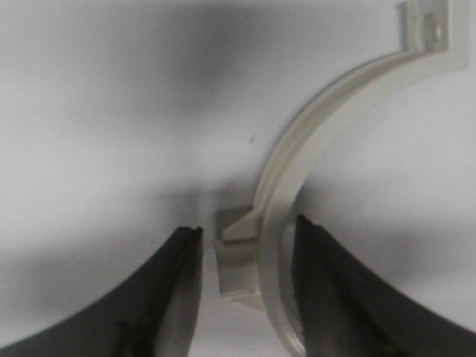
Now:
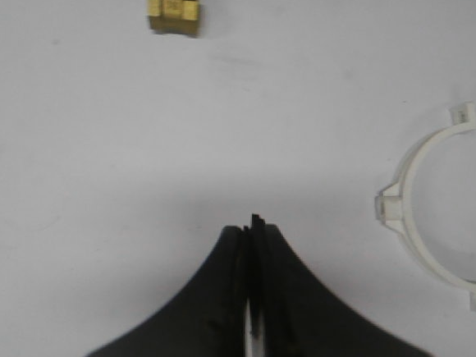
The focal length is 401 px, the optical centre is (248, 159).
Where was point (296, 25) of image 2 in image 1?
out of view
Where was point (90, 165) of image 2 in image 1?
out of view
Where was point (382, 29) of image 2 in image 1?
out of view
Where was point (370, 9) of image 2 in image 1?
out of view
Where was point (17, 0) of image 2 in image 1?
out of view
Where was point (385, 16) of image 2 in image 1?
out of view
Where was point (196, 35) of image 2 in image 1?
out of view
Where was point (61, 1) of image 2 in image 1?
out of view
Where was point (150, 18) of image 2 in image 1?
out of view
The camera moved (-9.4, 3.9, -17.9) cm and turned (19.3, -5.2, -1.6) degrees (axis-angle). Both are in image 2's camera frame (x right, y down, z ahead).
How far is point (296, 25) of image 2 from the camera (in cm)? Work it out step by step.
Same point in image 1: out of view, so can't triangulate
Estimated depth ~ 31.4 cm
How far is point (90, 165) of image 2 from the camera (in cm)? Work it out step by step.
Same point in image 1: out of view, so can't triangulate
Estimated depth ~ 28.2 cm
